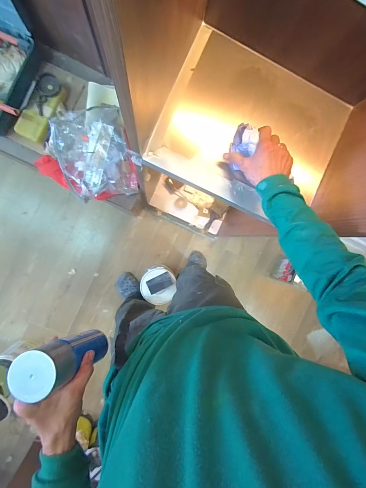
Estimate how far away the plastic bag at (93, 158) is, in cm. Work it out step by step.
Opposite edges: (73, 111), (95, 198)
Physical size ≈ 31.8 cm
Apparent size = sqrt((95 - 73)^2 + (198 - 111)^2) = 90 px
Focal length ≈ 250 px
Distance from the camera = focal length * physical size / apparent size = 250 * 31.8 / 90 = 88.3 cm
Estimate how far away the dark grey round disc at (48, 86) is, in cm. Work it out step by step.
Opposite edges: (35, 85), (62, 85)
Physical size ≈ 9.1 cm
Apparent size = 62 - 35 = 27 px
Distance from the camera = focal length * physical size / apparent size = 250 * 9.1 / 27 = 84.3 cm
